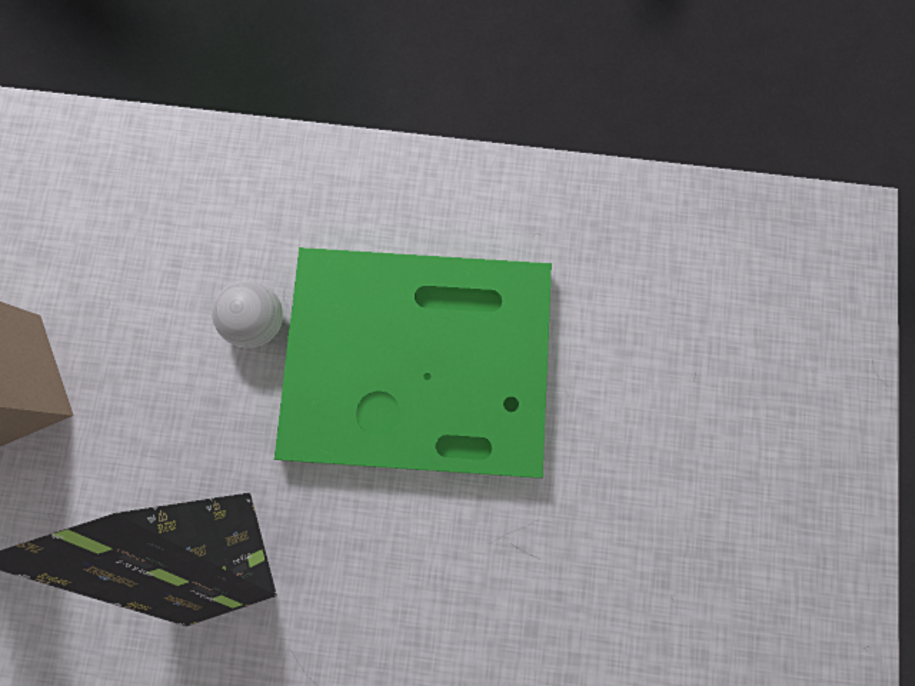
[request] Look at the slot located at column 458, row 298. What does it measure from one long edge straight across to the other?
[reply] 1.4 cm
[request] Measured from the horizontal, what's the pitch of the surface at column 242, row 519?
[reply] 90°
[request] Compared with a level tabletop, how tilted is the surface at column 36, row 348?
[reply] 90°
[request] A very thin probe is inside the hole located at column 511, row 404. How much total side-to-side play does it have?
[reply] 1.0 cm
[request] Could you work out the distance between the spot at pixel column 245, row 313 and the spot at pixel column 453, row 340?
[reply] 12.5 cm
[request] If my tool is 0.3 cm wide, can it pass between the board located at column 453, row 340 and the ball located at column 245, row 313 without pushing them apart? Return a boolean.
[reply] true
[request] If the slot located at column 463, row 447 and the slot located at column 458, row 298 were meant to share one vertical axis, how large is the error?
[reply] 9.2 cm
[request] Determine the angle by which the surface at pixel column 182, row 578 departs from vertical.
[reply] 22°
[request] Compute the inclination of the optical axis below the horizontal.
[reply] 79°
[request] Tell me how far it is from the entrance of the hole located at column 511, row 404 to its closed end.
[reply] 1.0 cm
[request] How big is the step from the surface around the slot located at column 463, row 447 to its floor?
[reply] 0.9 cm
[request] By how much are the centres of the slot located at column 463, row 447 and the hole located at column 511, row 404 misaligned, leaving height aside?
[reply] 3.9 cm
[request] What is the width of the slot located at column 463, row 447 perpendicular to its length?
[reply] 1.3 cm
